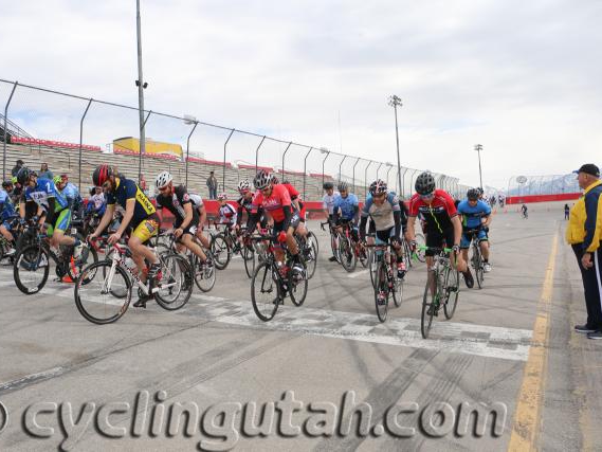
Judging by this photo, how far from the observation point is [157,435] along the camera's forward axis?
3168 millimetres

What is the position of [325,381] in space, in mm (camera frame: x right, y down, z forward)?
(203, 1291, 4021)

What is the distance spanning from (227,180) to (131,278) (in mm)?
24743

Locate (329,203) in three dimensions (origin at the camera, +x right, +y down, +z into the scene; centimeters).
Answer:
(75, -58, 1262)

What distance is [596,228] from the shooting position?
510cm

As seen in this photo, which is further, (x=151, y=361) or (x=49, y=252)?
(x=49, y=252)

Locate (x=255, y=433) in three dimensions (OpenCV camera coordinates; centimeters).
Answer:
(-30, 136, 317)

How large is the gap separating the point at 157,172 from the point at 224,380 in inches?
1054

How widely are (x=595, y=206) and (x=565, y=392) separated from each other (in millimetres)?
2333

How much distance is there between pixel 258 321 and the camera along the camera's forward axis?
6.16 metres

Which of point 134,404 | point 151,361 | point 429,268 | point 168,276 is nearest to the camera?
point 134,404

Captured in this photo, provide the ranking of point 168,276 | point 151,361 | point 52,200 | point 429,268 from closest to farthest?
point 151,361
point 429,268
point 168,276
point 52,200

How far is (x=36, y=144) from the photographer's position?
24442 mm

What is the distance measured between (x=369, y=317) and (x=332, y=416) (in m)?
3.08

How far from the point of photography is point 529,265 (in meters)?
11.7

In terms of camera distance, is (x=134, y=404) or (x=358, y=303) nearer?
(x=134, y=404)

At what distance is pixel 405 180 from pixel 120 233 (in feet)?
138

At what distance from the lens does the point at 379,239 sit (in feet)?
27.6

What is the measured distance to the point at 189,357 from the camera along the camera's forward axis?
4.73 metres

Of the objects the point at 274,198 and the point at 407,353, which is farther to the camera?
the point at 274,198

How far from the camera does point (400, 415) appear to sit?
3.38 metres

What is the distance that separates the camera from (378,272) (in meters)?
6.24

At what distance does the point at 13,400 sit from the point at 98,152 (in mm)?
21788
